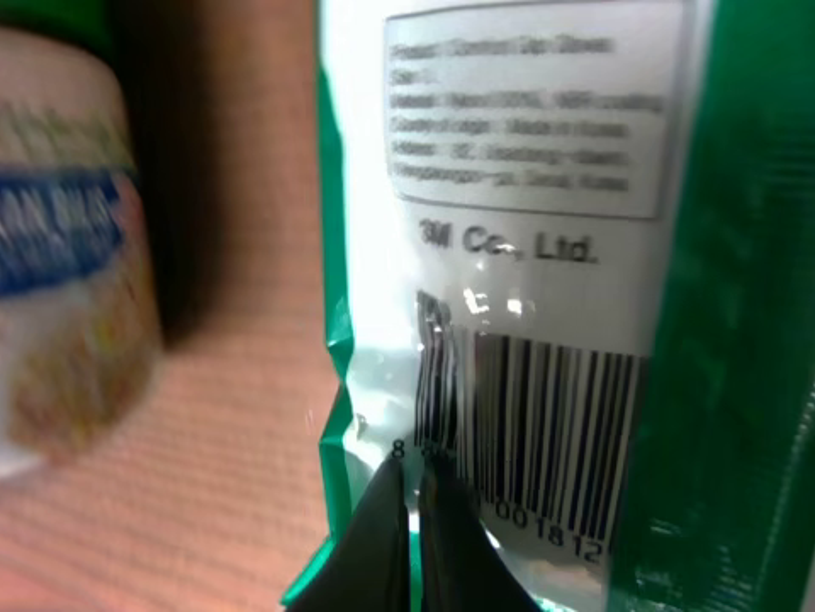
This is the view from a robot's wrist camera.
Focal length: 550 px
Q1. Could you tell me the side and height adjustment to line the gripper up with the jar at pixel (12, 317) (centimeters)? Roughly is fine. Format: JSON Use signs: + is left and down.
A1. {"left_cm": 5, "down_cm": -4}

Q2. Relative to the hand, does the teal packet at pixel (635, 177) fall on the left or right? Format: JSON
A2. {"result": "right"}

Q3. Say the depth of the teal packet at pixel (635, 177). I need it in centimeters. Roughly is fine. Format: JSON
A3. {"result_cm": 7}

